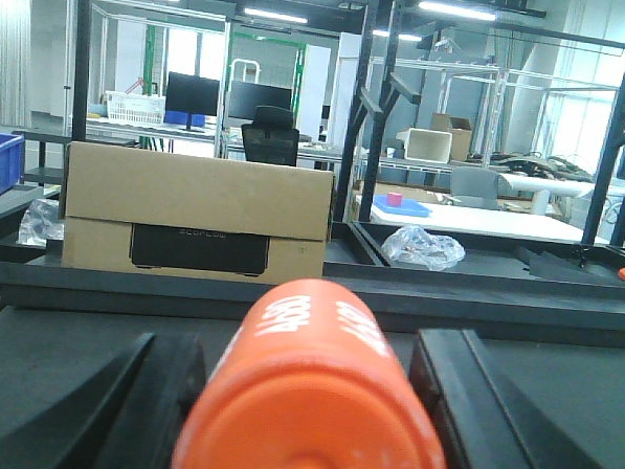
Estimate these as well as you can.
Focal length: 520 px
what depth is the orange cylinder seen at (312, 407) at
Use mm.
82 mm.
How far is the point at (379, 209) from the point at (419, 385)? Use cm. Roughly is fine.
203 cm.
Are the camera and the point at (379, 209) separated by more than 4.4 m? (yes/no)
No.
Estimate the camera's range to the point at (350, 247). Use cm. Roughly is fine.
166 cm.
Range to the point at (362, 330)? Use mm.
109 mm.
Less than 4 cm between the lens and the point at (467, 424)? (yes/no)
No.
